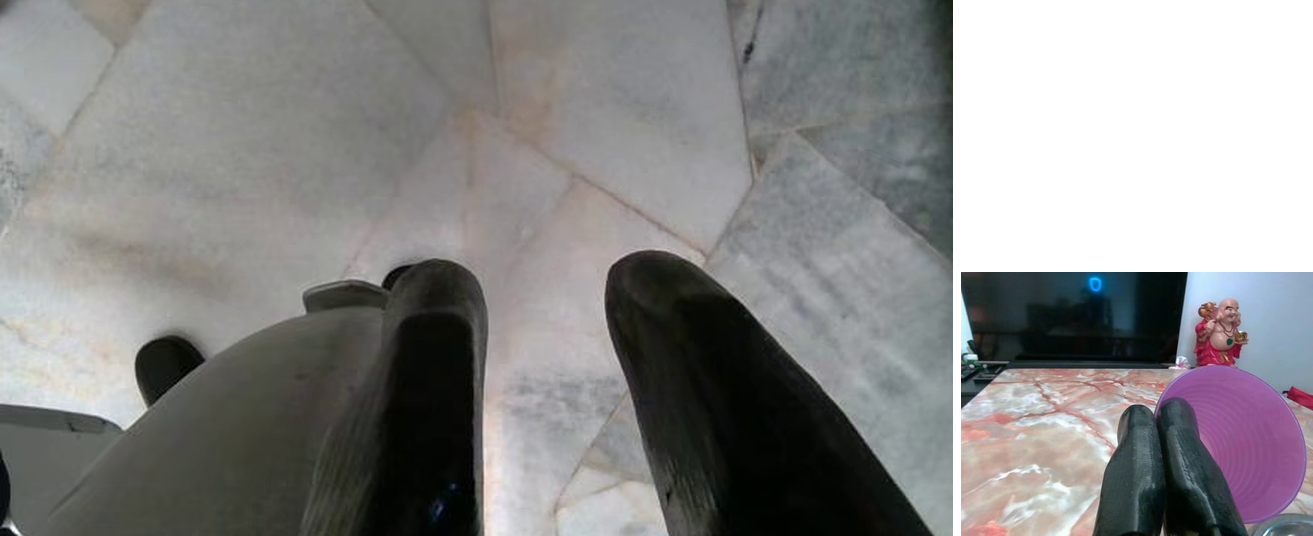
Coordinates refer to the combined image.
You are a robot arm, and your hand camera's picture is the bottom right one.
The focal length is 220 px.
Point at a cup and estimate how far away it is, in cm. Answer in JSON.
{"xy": [1241, 436], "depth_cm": 13.8}
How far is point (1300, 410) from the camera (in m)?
0.636
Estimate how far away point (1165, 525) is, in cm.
6.7
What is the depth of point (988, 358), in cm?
111.1
